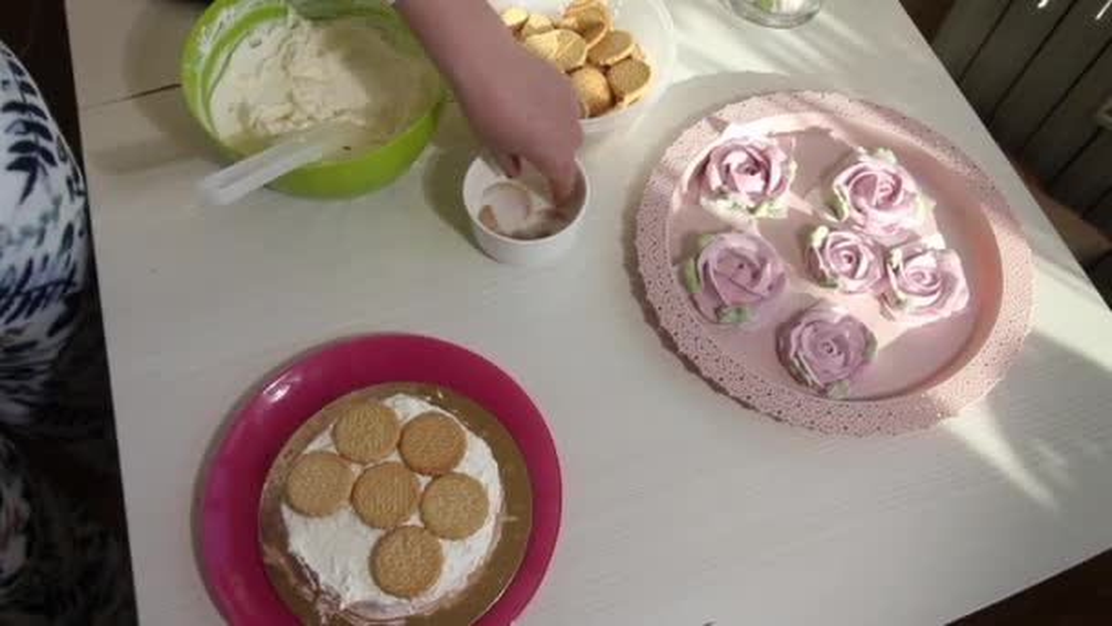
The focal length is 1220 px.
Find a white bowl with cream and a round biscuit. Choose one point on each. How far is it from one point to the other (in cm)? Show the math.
White bowl with cream: pixel (522, 215), depth ≈ 102.6 cm
Round biscuit: pixel (406, 561), depth ≈ 86.5 cm
Gap in the image plane ≈ 26.8 cm
Depth gap = 102.6 - 86.5 = 16.1 cm
Straight-line distance = √(gap in the image plane² + depth gap²) = √(26.8² + 16.1²) = 31.3 cm
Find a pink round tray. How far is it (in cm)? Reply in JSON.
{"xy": [902, 356], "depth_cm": 100.5}
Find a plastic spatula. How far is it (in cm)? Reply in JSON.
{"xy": [275, 161], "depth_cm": 94.0}
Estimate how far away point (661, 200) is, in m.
1.037
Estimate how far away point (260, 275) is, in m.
0.998
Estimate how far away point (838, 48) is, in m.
1.152
